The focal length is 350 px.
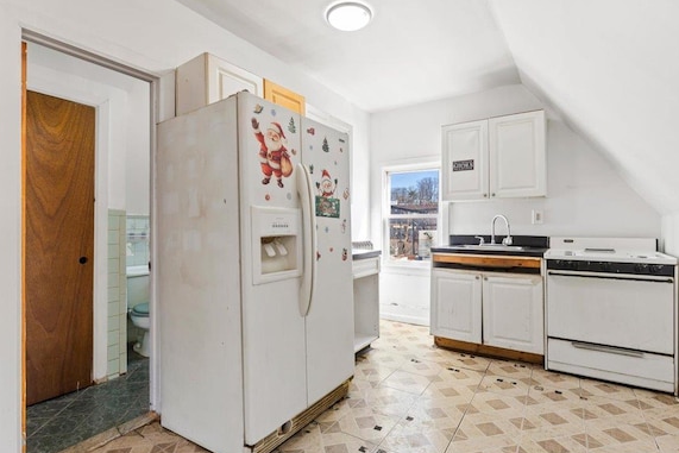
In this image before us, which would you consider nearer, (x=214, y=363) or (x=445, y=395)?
(x=214, y=363)

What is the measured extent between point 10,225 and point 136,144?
204 cm

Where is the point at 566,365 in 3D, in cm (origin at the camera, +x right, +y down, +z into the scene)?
(173, 106, 266)

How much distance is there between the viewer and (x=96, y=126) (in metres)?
2.68

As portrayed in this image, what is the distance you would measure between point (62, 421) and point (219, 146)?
1915 millimetres

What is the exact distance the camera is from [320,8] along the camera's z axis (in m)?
2.31

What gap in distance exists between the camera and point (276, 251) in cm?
188

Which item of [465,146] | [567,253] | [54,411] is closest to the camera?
[54,411]

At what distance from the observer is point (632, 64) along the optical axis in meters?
1.51

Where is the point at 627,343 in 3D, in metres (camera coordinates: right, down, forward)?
(2.02, 0.82, 2.45)

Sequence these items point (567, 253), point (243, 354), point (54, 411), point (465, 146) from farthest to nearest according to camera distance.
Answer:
point (465, 146), point (567, 253), point (54, 411), point (243, 354)

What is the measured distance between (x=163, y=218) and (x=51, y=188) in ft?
3.45

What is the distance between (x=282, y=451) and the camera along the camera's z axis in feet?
5.95

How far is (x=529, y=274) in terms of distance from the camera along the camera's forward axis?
9.35 ft

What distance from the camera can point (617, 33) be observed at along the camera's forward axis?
143 cm

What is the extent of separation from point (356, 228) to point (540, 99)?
2.31 m

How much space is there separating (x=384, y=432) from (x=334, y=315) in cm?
69

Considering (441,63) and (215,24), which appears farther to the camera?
(441,63)

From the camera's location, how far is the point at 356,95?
3.89m

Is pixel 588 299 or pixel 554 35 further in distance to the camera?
pixel 588 299

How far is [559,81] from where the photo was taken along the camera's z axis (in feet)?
7.87

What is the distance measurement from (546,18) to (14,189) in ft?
8.91

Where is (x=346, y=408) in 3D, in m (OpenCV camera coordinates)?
(0.05, 1.15, 2.22)
